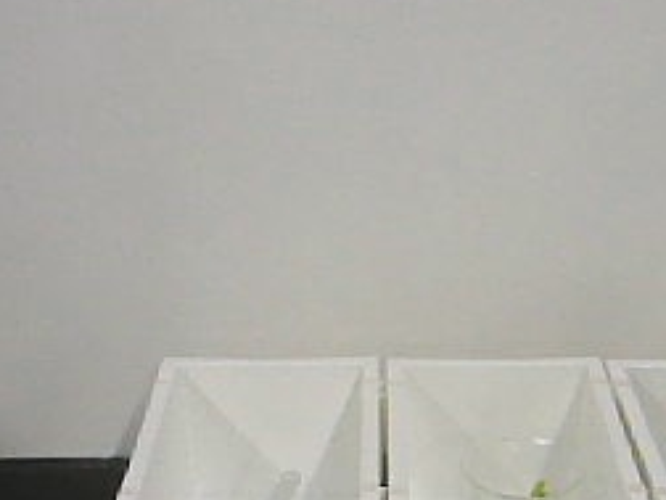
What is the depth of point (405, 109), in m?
0.916
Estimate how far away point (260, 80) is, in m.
0.901
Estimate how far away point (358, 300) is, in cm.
97.2
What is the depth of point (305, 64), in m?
0.900
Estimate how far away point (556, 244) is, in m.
0.956
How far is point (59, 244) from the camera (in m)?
0.942
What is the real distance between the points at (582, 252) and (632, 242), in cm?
3.7
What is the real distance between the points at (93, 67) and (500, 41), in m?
0.280
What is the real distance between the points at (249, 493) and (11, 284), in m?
0.234
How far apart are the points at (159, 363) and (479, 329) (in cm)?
24.4
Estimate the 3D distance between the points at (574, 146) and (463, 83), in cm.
9.2
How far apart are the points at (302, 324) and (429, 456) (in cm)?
14.0
